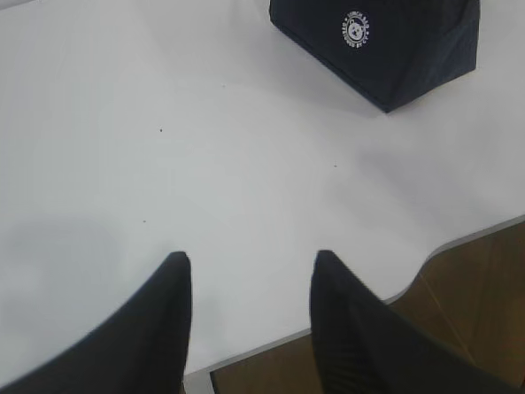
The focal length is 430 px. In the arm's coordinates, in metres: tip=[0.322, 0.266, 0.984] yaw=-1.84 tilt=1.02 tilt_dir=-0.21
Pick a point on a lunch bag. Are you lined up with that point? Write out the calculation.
Lunch bag: pixel (383, 31)
Where the gripper would land, going straight down: below the image
Gap right in the image ≈ 0.097 m
Gap up in the image ≈ 0.248 m
Image right, in the arm's axes = (cos(yaw), sin(yaw)) = (cos(-1.84), sin(-1.84)) = (-0.266, -0.964)
Image up, in the arm's axes = (-sin(yaw), cos(yaw)) = (0.964, -0.266)
Move = gap right * image right + gap up * image up = 0.097 * (-0.266, -0.964) + 0.248 * (0.964, -0.266) = (0.213, -0.159) m
New position = tip + move = (0.322, 0.266) + (0.213, -0.159) = (0.535, 0.107) m
Length of the move = sqrt(0.213^2 + (-0.159)^2) = 0.266 m
Lined up (within 0.02 m)? 0.266 >= 0.02, so no
